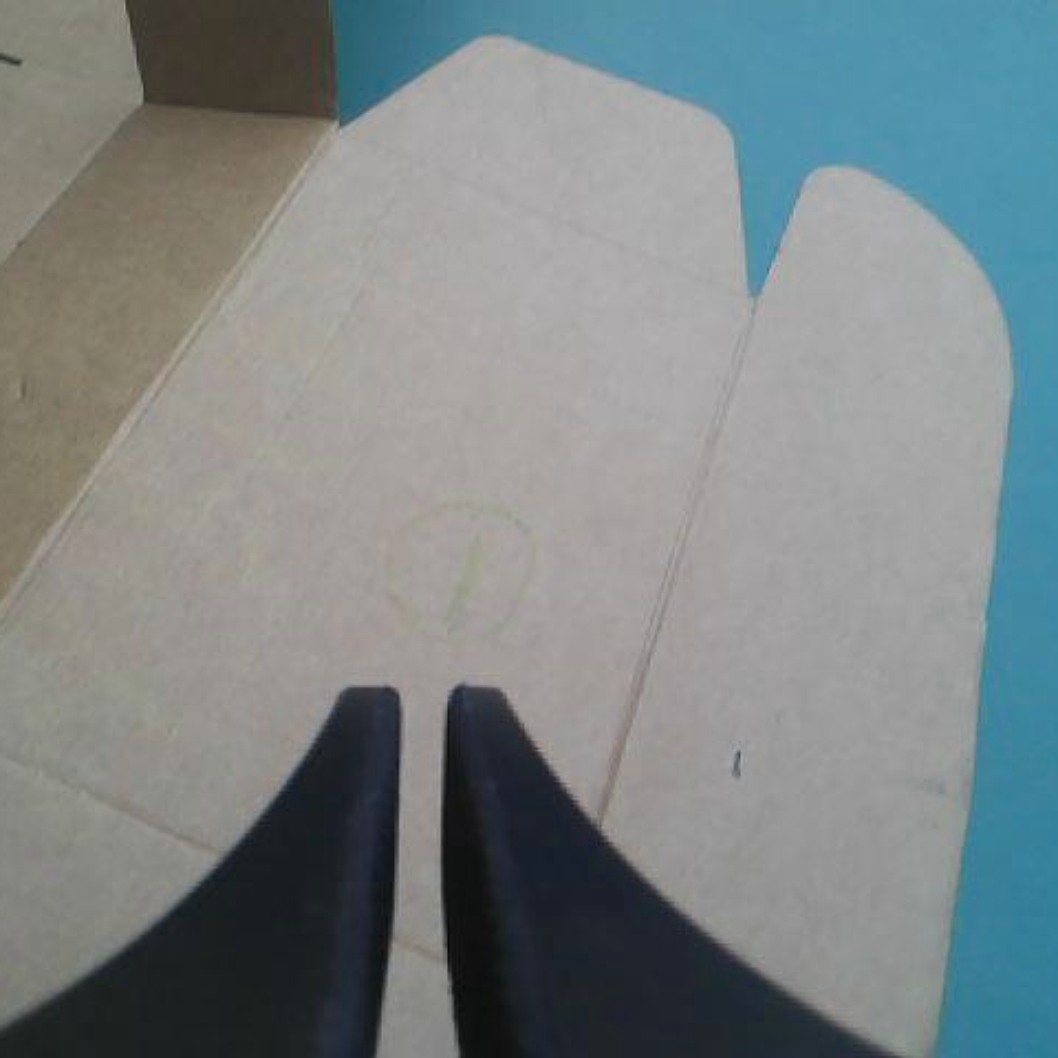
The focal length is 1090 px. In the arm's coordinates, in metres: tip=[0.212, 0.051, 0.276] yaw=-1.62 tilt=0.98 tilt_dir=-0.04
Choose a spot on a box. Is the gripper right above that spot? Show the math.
Box: pixel (433, 439)
Where the gripper would land: (404, 1045)
Error right in the image ≈ 0.006 m
Error up in the image ≈ 0.195 m
Image right, in the arm's axes = (cos(yaw), sin(yaw)) = (cos(-1.62), sin(-1.62)) = (-0.049, -0.999)
Image up, in the arm's axes = (-sin(yaw), cos(yaw)) = (0.999, -0.049)
Move = error right × image right + error up × image up = 0.006 × (-0.049, -0.999) + 0.195 × (0.999, -0.049) = (0.195, -0.016) m
Goal = tip + move = (0.212, 0.051) + (0.195, -0.016) = (0.407, 0.035) m
Length of the move = √(0.195² + (-0.016)²) = 0.196 m
Lined up (within 0.02 m)? 0.196 ≥ 0.02, so no
